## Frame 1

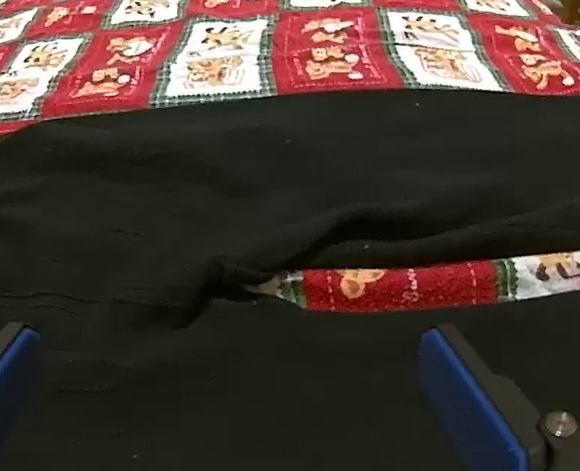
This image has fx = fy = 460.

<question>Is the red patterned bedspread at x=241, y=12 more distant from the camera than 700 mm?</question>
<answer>no</answer>
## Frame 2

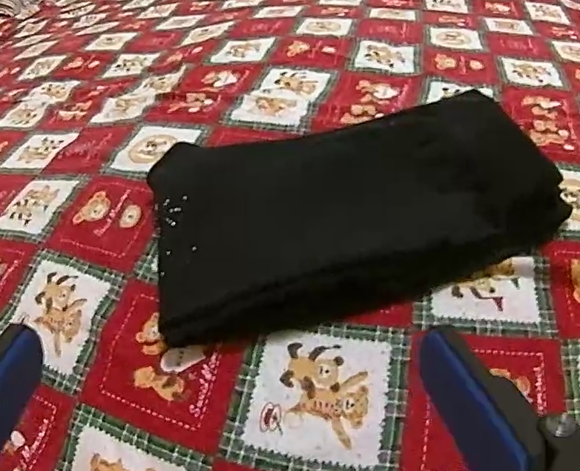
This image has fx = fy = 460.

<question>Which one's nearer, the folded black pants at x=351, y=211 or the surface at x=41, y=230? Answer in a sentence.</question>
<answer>The nearer one is the folded black pants at x=351, y=211.</answer>
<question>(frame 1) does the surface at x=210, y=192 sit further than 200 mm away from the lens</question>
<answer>yes</answer>
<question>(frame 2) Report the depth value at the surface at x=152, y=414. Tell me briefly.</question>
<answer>About 236 mm.</answer>
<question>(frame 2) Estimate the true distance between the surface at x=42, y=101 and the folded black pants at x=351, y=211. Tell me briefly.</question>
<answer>Just about 517 mm.</answer>
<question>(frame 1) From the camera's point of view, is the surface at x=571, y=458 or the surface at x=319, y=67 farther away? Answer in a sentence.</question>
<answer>That's the surface at x=319, y=67.</answer>
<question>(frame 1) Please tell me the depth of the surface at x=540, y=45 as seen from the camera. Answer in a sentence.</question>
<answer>It's roughly 369 mm from the lens.</answer>
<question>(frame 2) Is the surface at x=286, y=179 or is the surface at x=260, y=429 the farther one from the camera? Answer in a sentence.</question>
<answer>The surface at x=286, y=179 lies farther out.</answer>
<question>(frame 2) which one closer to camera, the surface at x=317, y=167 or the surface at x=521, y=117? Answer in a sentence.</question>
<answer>The surface at x=317, y=167 sits closer.</answer>
